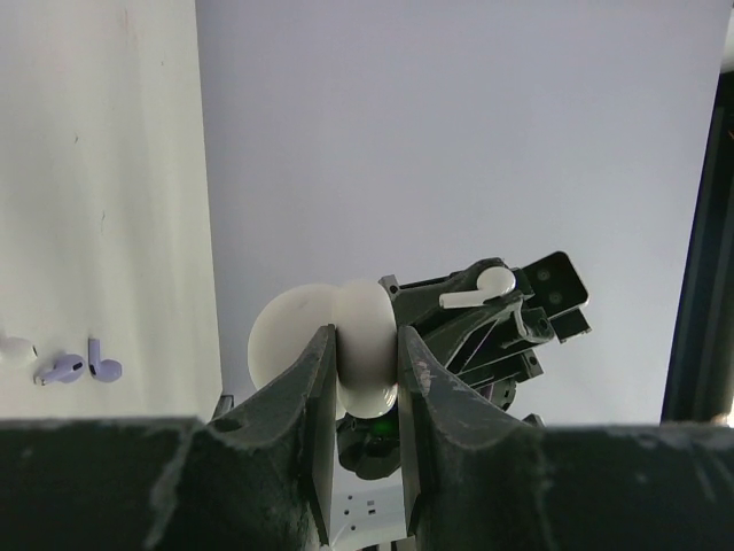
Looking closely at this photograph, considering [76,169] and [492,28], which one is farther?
[492,28]

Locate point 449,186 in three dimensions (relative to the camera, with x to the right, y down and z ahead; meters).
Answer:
(0.132, -0.155, 0.789)

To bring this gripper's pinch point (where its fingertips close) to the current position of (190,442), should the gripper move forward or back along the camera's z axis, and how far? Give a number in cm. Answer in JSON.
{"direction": "back", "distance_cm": 11.6}

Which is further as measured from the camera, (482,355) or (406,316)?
(482,355)

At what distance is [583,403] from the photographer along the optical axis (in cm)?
93.6

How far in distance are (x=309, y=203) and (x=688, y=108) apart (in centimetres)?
73.0

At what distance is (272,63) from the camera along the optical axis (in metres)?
0.702

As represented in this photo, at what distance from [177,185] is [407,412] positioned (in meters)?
0.503

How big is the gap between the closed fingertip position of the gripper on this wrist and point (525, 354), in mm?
172

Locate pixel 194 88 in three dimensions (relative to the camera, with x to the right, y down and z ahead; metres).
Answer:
(-0.240, -0.248, 0.594)

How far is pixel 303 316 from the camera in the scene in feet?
0.529

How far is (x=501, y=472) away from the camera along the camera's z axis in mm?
33

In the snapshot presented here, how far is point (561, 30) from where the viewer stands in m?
0.762

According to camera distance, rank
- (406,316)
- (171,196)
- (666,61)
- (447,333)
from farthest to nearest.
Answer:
1. (666,61)
2. (171,196)
3. (406,316)
4. (447,333)

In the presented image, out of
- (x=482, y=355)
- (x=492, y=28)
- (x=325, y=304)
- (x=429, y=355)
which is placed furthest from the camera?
(x=492, y=28)

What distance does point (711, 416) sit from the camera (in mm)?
2083

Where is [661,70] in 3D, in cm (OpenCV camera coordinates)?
(52.3, -37.2, 80.6)

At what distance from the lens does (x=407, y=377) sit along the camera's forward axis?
0.099 meters

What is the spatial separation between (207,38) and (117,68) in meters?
0.392

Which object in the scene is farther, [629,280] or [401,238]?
[629,280]

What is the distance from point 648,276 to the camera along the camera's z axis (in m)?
0.895

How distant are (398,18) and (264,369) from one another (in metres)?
0.719

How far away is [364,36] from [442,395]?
74.8cm

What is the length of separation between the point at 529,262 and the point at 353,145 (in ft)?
1.285

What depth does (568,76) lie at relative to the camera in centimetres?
78.1

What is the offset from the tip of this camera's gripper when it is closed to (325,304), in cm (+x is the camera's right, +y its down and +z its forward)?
(-1.5, -0.8, 1.3)

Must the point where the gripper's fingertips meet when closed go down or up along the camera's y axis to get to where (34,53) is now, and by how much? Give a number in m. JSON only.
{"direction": "up", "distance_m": 0.139}
